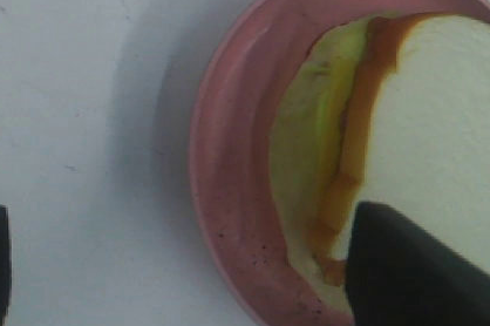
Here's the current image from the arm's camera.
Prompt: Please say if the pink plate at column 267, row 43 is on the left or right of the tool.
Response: right

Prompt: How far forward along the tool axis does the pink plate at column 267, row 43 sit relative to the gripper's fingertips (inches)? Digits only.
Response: 7.6

